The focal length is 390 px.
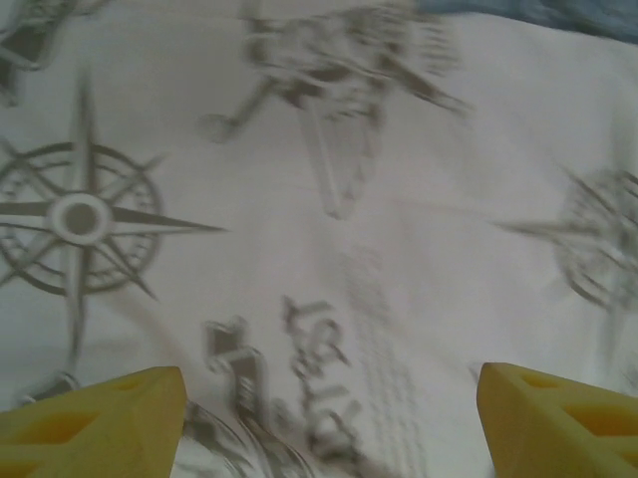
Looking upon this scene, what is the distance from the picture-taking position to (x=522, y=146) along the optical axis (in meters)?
0.220

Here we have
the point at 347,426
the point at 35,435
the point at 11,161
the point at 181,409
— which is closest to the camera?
the point at 35,435

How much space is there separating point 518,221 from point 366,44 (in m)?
0.129

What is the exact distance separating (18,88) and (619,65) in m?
0.321

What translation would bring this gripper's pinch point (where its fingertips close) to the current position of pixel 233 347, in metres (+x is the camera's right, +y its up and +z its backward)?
(-0.047, -0.019, -0.105)

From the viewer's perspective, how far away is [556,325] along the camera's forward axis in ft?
0.742

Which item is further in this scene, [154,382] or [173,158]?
[173,158]

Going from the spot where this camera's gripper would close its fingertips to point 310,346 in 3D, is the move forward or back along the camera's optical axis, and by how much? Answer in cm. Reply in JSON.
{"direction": "forward", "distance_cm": 11.1}

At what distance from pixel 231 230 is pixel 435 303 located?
11.6 cm

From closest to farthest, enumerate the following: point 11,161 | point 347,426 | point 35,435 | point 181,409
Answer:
point 35,435 < point 181,409 < point 11,161 < point 347,426

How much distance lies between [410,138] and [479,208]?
55 mm

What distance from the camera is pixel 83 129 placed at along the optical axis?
7.16 inches

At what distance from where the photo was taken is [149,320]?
0.624ft

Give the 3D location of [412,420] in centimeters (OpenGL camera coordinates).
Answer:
(4.9, -10.0, -21.4)

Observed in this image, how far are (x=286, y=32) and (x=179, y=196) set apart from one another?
0.098 m

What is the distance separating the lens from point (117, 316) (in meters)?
0.188

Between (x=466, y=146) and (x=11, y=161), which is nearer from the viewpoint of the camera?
(x=11, y=161)

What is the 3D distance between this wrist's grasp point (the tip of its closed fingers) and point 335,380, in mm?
121

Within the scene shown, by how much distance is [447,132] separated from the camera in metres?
0.212

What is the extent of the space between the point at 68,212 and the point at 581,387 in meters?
0.205

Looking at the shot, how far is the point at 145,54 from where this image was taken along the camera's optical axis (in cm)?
18.5

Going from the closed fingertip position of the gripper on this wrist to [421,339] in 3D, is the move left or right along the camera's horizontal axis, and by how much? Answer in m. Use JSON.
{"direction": "right", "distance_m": 0.052}

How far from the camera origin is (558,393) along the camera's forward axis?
72mm

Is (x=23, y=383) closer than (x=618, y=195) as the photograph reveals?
Yes

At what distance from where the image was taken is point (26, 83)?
17.7 centimetres

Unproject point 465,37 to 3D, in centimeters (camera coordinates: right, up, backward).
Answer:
(7.7, 11.1, -21.2)

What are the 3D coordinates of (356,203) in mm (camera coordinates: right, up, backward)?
(17, 19, -205)
